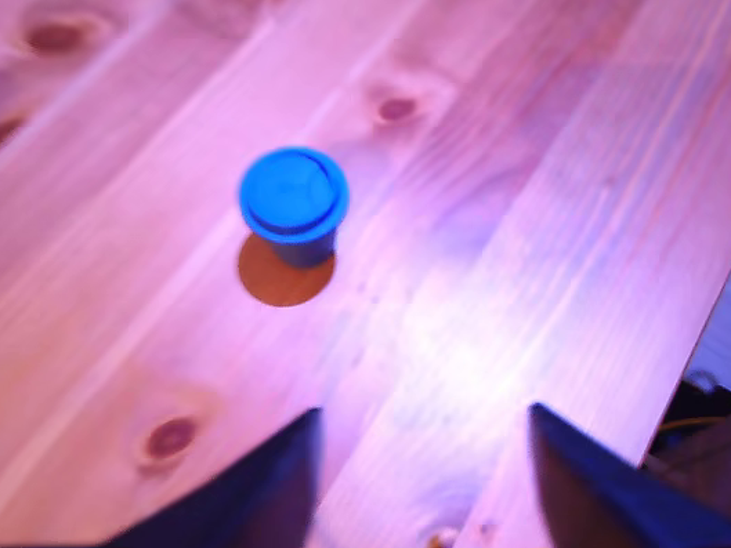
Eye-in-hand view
The surface at <619, 69> and the surface at <639, 414>: which of them is farther from the lens?
Options: the surface at <619, 69> | the surface at <639, 414>
the surface at <619, 69>
Out of the surface at <219, 60> and the capsule at pixel <295, 206>, which is closer in?
Options: the capsule at pixel <295, 206> | the surface at <219, 60>
the capsule at pixel <295, 206>
how far the capsule at pixel <295, 206> from the surface at <219, 60>
Options: 51.5 cm | 24.0 cm | 11.2 cm | 5.2 cm
11.2 cm
Report the depth value at the surface at <312, 242>.
Options: 20.8 cm | 51.8 cm | 32.9 cm
20.8 cm
Tell me which of the surface at <46, 97> and the surface at <93, 472> sits nearer to the lens.
Options: the surface at <93, 472> | the surface at <46, 97>
the surface at <93, 472>
Tell me how far into the scene the surface at <0, 443> sits, measured from the camera.
Options: 31.1 cm | 64.9 cm | 21.6 cm | 44.9 cm
21.6 cm
